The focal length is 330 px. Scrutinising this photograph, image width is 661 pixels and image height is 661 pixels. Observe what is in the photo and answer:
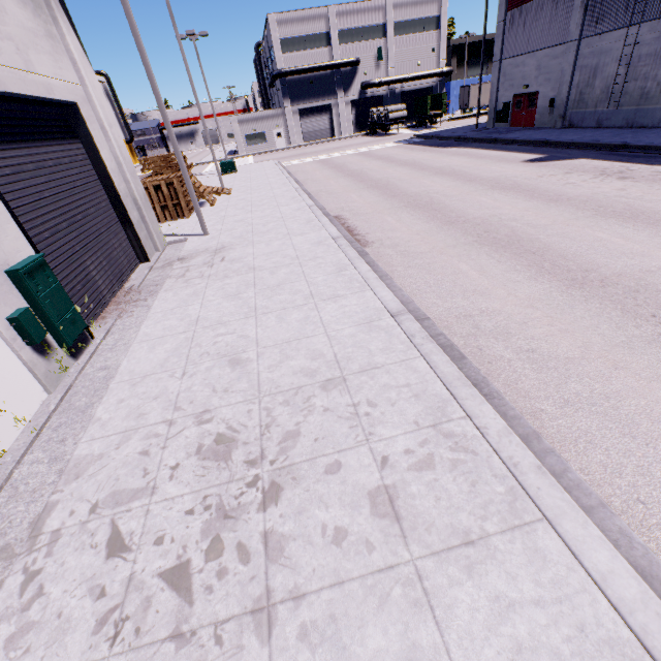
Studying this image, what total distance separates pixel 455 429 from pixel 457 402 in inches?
16.9

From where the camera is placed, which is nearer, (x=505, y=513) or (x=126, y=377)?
(x=505, y=513)

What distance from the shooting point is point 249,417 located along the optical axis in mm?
4469

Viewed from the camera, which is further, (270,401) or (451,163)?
(451,163)

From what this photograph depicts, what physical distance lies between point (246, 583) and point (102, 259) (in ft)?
30.0

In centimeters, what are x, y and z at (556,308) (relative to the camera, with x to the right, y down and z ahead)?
(410, -40, 601)

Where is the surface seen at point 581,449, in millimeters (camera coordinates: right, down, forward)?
(2816, 1336, 3701)

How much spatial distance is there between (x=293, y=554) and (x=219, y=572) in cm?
68

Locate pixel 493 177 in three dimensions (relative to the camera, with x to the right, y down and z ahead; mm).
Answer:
(7521, -7091, 15281)

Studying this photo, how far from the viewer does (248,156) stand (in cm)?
4781

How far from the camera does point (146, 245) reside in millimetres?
11391

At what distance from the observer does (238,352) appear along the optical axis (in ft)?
19.1

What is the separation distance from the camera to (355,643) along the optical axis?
2.43 m

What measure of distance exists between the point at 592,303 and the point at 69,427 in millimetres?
8988

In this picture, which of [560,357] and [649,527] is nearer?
[649,527]

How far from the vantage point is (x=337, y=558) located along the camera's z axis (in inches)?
115

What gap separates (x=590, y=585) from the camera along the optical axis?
252 cm

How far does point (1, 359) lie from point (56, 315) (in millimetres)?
1209

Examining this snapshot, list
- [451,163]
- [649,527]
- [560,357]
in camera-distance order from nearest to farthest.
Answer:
[649,527] < [560,357] < [451,163]

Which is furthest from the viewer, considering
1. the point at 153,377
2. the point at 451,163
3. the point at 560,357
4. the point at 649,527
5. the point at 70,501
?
the point at 451,163

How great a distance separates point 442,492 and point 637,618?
1472 millimetres

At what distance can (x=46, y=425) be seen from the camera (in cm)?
516

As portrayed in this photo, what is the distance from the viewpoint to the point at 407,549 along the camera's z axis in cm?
289
